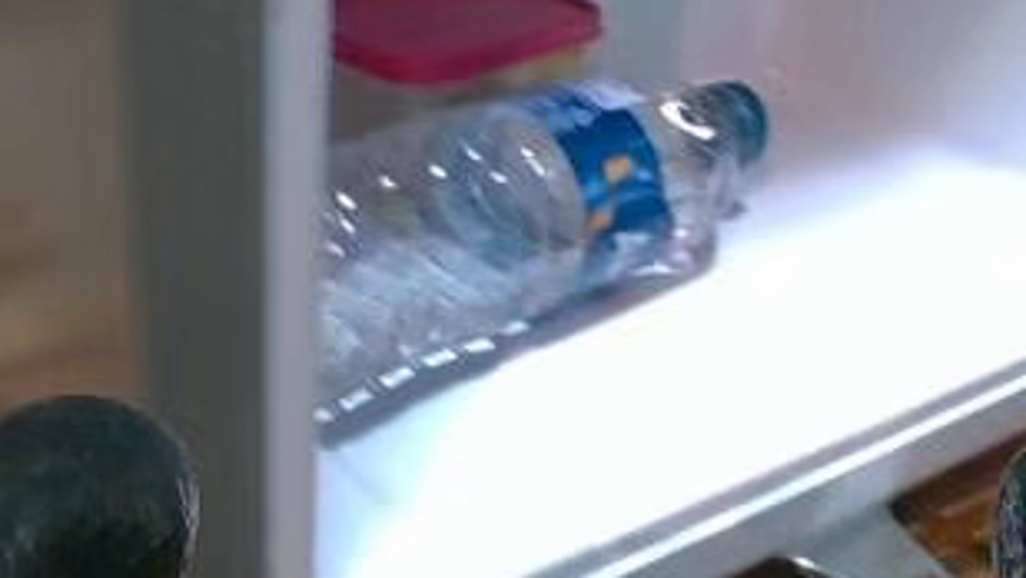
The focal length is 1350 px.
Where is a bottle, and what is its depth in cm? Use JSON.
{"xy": [516, 227], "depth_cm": 35.4}
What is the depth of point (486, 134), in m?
0.359
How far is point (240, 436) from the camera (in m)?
0.228
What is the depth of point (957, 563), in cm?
38.2
